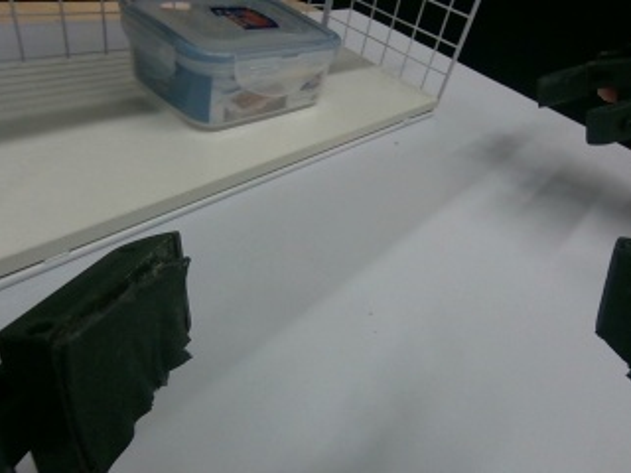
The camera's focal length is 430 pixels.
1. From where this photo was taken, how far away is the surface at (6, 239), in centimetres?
18.2 cm
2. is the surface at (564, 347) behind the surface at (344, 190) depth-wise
No
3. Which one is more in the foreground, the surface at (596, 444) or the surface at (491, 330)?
The surface at (596, 444)
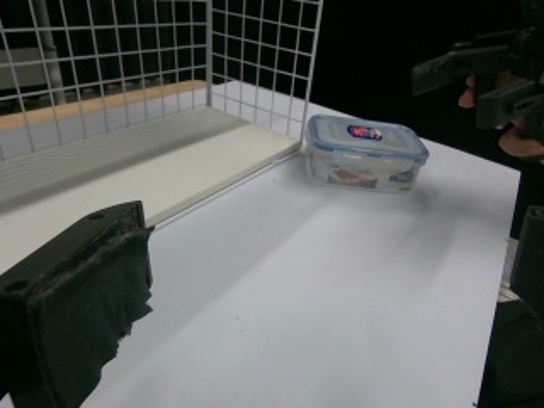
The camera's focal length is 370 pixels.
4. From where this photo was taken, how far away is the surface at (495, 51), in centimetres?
29.6 cm
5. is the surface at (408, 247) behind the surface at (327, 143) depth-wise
No
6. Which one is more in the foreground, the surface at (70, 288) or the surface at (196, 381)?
The surface at (70, 288)
